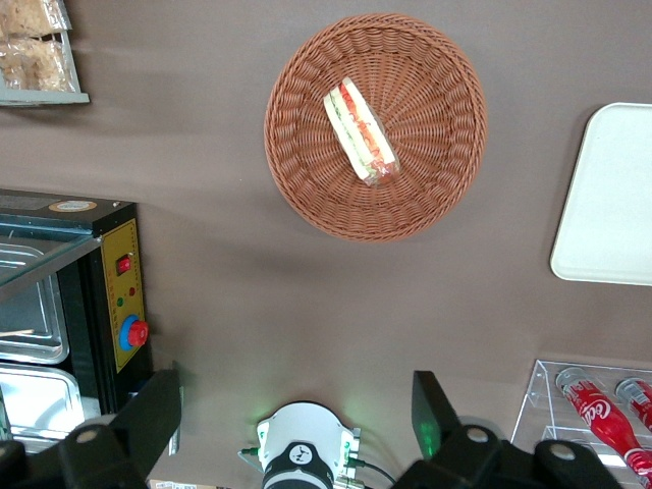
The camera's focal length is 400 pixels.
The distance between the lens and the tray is 583 mm.
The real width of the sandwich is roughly 52 mm.
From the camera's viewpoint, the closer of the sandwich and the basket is the sandwich.
